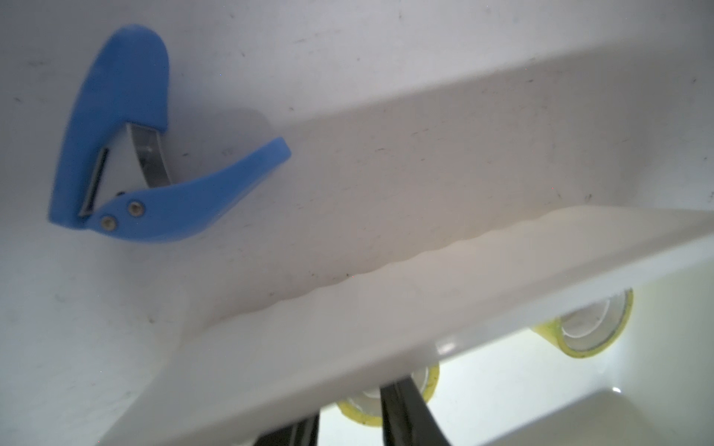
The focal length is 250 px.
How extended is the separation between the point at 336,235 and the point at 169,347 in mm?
82

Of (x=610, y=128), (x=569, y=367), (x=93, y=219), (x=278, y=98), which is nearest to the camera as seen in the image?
(x=93, y=219)

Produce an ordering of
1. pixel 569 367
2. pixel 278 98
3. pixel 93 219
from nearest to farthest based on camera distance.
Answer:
pixel 93 219 → pixel 278 98 → pixel 569 367

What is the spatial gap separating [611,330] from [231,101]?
190mm

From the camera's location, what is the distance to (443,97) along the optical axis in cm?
10.4

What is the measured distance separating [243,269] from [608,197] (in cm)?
17.7

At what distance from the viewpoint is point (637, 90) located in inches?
4.65

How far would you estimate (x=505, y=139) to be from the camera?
0.11 metres

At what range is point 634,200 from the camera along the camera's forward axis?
0.13m

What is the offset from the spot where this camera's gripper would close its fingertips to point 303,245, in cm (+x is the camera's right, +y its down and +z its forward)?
(-2.1, -4.0, 1.0)

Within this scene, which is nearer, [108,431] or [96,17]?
[96,17]

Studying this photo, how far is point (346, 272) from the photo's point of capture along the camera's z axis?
110 mm

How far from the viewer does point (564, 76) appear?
111 millimetres

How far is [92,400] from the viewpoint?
0.10m

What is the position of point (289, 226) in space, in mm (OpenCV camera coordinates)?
(-26, 3, 103)

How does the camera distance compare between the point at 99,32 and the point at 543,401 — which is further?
the point at 543,401

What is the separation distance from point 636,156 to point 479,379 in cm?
13.1

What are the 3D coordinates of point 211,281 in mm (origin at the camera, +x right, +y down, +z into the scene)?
(-58, 24, 102)

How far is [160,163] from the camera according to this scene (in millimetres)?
86

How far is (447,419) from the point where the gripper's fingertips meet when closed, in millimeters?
78

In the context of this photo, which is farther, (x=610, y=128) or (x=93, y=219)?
(x=610, y=128)

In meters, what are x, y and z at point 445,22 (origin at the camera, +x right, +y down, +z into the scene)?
(0.036, -0.073, 0.099)

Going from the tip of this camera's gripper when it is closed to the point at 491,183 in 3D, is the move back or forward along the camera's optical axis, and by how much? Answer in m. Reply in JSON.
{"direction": "forward", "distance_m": 0.019}

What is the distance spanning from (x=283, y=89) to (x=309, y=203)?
4.1 centimetres

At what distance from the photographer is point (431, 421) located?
2.47 inches

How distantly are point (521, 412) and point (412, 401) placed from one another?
0.12 m

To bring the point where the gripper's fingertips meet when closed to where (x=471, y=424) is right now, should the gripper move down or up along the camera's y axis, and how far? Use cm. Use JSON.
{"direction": "down", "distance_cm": 5.3}
